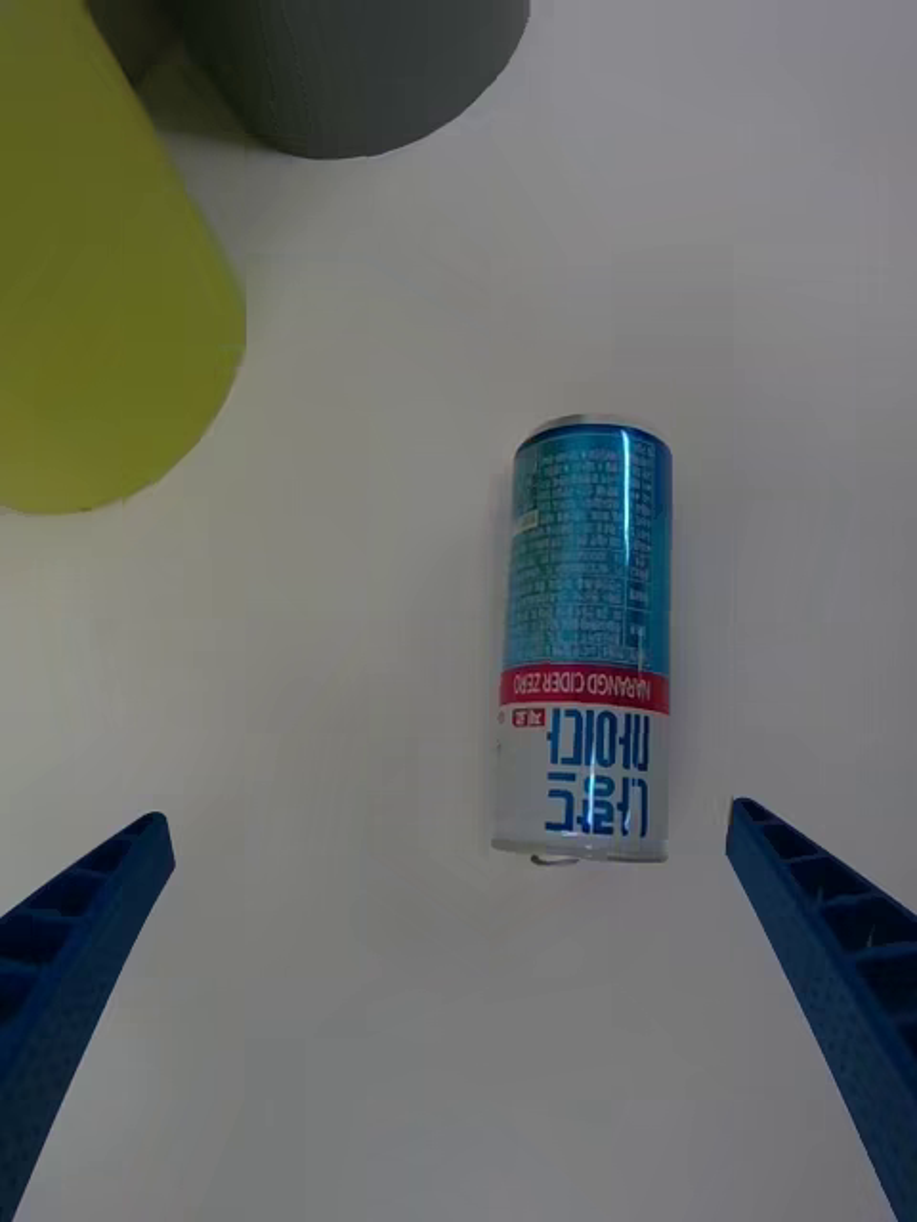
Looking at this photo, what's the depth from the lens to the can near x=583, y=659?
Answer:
21.3 cm.
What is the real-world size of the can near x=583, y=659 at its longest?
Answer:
12.9 cm.
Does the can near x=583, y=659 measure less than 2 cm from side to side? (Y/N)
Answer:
N.
